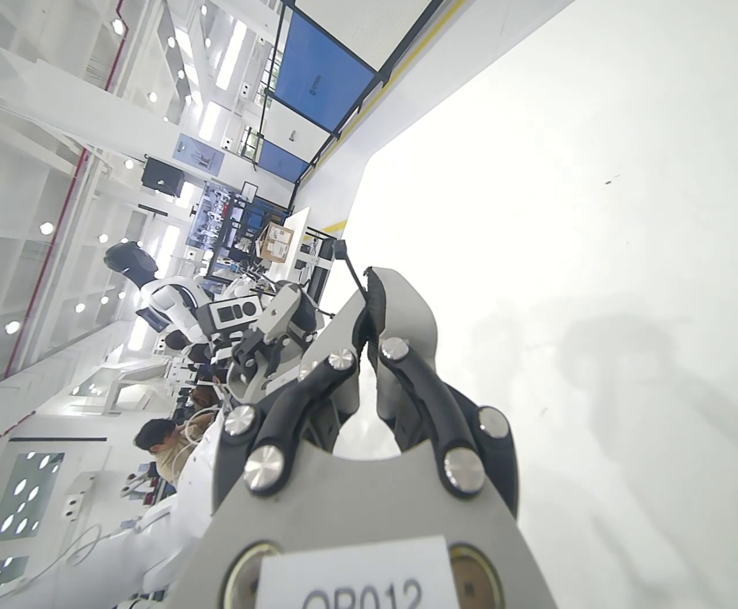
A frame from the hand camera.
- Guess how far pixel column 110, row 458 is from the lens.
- 399.9 centimeters
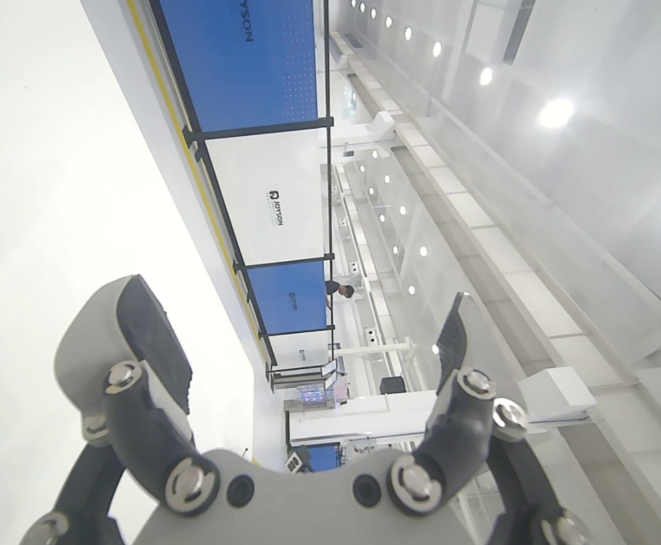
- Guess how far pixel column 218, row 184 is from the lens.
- 233.0 centimeters
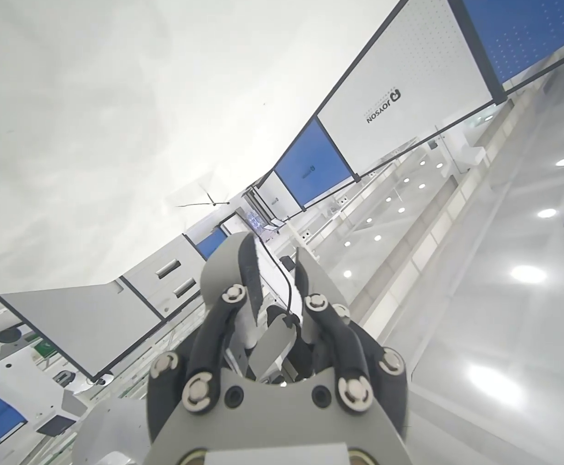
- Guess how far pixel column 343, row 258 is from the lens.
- 507.2 centimeters
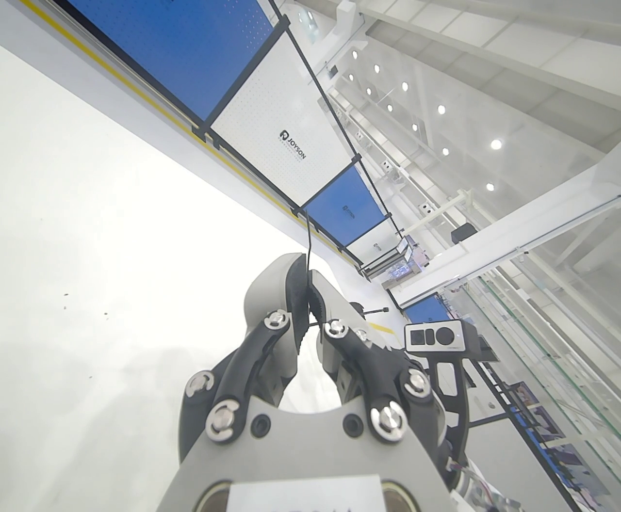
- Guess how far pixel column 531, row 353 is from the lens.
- 362.3 centimeters
